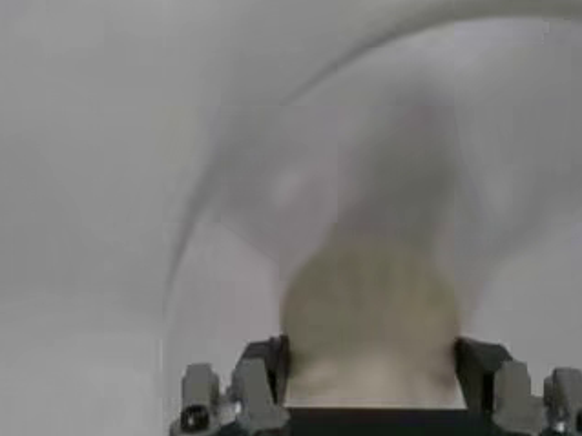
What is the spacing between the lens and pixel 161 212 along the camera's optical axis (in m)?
0.29

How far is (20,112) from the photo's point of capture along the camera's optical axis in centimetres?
29.8

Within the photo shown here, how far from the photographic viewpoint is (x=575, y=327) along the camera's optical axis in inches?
10.55

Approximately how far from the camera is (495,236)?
271mm

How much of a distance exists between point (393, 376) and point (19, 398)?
0.18 meters

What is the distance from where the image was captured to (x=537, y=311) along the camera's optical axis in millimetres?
269

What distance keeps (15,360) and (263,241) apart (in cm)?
13.0

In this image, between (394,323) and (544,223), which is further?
(544,223)

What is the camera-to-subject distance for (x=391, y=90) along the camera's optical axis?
10.32 inches

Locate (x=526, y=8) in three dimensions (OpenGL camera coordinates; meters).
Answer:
(0.114, 0.101, -0.281)

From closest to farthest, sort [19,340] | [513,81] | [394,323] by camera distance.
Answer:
[394,323]
[513,81]
[19,340]

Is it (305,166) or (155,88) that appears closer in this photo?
(305,166)

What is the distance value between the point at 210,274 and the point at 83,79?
0.12 metres

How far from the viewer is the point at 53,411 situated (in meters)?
0.29

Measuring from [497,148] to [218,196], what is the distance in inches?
4.98

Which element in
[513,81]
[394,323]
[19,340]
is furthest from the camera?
[19,340]

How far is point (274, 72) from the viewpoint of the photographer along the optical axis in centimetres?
29.0

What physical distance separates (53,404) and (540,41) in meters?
0.27

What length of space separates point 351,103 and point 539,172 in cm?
9.2

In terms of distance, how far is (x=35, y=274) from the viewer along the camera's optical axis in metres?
0.29

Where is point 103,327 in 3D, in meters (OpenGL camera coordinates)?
(-0.086, -0.051, -0.289)

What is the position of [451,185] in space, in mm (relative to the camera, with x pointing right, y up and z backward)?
(74, 15, -271)
